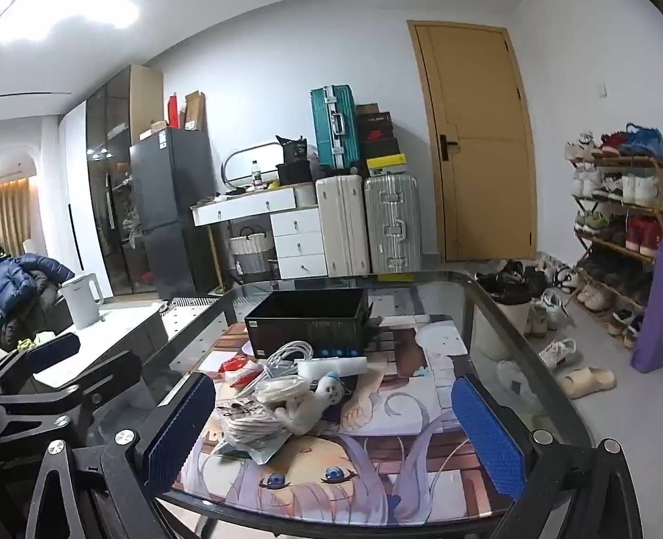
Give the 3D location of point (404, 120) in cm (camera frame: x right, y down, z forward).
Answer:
(57.1, -119.6, 202.3)

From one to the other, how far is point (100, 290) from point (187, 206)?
120.0 cm

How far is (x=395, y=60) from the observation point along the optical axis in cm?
186.3

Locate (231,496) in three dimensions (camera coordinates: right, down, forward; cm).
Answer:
(-9.6, 20.8, 19.4)

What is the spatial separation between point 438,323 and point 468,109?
2194mm

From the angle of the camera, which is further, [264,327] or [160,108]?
[160,108]

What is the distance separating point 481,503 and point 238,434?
0.23 metres

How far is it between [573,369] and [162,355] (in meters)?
1.31

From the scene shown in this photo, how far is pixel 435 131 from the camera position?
6.567ft

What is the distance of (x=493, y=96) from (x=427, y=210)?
3.956 ft

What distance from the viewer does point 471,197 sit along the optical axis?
210.6 centimetres

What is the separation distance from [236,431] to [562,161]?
7.828 feet

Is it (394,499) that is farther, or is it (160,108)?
(160,108)

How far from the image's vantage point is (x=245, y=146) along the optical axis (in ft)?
7.48

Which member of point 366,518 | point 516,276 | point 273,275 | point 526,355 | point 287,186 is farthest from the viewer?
point 273,275

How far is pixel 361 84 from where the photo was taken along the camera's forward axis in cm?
197.9

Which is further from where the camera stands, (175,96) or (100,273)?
(100,273)

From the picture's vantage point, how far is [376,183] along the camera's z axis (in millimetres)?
1742

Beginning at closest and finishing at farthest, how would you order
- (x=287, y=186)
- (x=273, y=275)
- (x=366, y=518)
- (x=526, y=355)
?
(x=366, y=518), (x=526, y=355), (x=287, y=186), (x=273, y=275)

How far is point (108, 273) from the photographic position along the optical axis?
2.41m

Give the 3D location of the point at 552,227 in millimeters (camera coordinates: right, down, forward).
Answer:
(1770, -390, 1802)

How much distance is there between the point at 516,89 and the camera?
5.641ft

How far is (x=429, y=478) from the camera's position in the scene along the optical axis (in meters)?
0.20
